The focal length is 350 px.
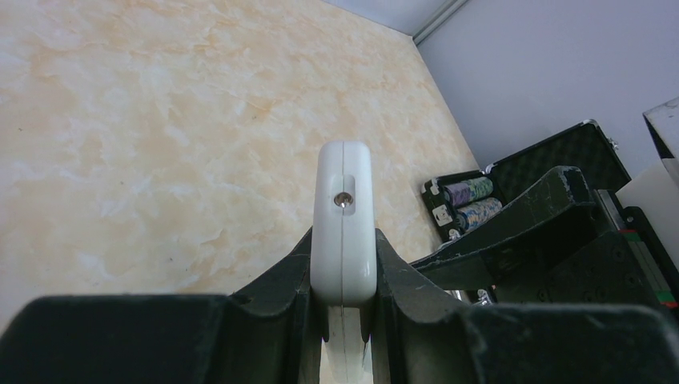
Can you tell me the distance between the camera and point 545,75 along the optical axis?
73.2cm

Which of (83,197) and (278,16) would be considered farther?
(278,16)

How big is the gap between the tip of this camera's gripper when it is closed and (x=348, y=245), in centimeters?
5.6

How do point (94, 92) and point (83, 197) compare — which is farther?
point (94, 92)

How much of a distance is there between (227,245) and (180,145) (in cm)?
10.5

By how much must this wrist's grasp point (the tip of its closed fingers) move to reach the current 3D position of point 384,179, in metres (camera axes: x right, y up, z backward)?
(0.059, 0.038, -0.370)

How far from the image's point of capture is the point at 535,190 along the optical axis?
0.158 m

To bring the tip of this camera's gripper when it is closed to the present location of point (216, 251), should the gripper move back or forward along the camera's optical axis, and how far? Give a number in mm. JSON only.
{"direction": "forward", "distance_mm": 155}

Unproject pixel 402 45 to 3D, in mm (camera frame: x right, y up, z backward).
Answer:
(133, 341, -800)

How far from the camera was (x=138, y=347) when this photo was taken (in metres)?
0.031

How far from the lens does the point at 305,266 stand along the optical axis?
0.326 feet

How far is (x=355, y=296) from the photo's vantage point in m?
0.089

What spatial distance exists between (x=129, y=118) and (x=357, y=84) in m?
0.372

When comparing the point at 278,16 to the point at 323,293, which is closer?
the point at 323,293

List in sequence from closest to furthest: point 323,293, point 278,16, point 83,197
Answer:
point 323,293
point 83,197
point 278,16

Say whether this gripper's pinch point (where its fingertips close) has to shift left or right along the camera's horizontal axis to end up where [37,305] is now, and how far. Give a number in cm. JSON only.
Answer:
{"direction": "left", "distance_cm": 3.0}

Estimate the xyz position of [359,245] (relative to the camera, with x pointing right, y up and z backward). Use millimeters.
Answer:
(4, -14, -93)

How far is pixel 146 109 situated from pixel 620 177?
741mm

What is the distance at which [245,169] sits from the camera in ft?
1.185

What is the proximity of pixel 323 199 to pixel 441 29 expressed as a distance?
91.6 centimetres

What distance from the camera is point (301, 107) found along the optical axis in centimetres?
46.3

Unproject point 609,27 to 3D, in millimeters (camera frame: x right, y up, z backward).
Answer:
(505, 314, -652)

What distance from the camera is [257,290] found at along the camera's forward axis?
0.081m

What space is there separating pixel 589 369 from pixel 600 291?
0.138m

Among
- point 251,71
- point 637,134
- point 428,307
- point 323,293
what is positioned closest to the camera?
point 428,307

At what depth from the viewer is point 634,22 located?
63.0cm

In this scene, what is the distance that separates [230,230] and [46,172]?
14.1 cm
